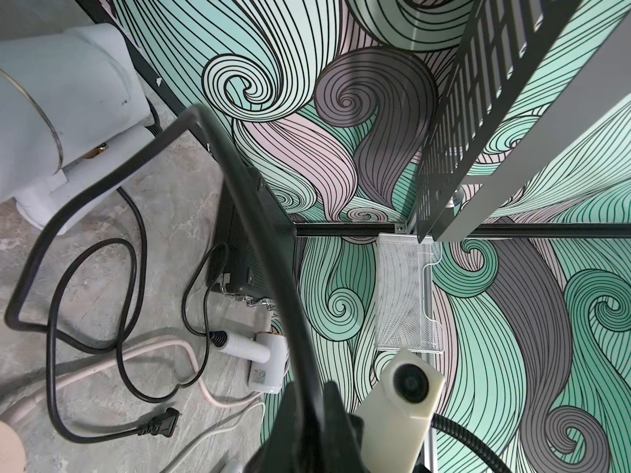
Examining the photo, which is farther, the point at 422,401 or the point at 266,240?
the point at 422,401

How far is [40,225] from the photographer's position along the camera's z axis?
7.29 inches

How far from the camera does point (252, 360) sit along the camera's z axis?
0.560m

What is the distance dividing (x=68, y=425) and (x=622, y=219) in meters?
1.115

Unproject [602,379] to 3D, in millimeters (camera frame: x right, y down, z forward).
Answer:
(668, 311, 621)

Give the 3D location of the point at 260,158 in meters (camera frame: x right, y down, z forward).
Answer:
(-0.110, -0.143, 0.522)

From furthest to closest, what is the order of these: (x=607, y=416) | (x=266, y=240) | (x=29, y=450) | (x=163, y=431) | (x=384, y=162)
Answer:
1. (x=607, y=416)
2. (x=384, y=162)
3. (x=163, y=431)
4. (x=29, y=450)
5. (x=266, y=240)

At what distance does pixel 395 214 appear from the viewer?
729 mm

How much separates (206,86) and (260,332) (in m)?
0.451

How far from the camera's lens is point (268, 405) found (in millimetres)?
696

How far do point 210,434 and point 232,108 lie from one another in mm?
484

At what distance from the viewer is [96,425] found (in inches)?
9.47

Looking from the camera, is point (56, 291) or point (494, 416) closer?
point (56, 291)

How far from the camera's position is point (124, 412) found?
270mm

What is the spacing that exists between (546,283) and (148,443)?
887 mm

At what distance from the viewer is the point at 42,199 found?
6.81 inches

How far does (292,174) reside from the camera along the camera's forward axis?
0.570 meters
